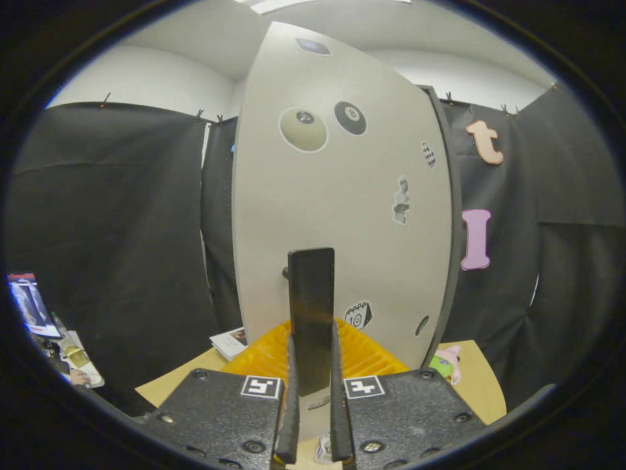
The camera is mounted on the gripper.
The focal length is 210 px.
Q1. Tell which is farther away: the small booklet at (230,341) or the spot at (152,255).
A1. The spot at (152,255).

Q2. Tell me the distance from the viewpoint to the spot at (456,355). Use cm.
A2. 57.8 cm.

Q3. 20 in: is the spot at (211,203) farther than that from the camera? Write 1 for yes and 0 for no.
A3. 1

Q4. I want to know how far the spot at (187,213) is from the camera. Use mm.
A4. 907 mm.

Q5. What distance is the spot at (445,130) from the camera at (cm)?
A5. 31.2 cm.

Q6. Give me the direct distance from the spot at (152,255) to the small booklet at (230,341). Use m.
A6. 0.558 m.

